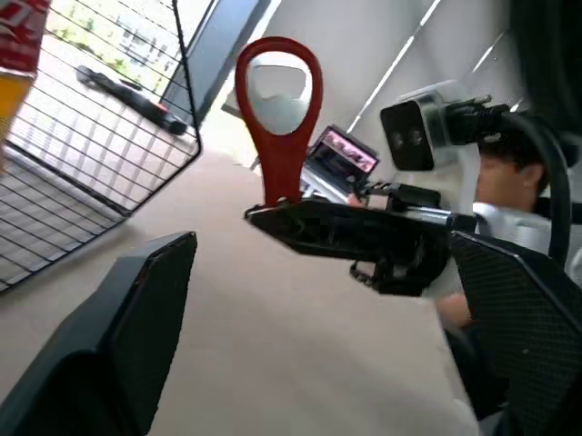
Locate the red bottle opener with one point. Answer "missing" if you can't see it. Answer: [277, 117]
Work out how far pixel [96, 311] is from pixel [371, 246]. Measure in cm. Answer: roughly 13.8 centimetres
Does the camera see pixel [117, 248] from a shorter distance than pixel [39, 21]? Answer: no
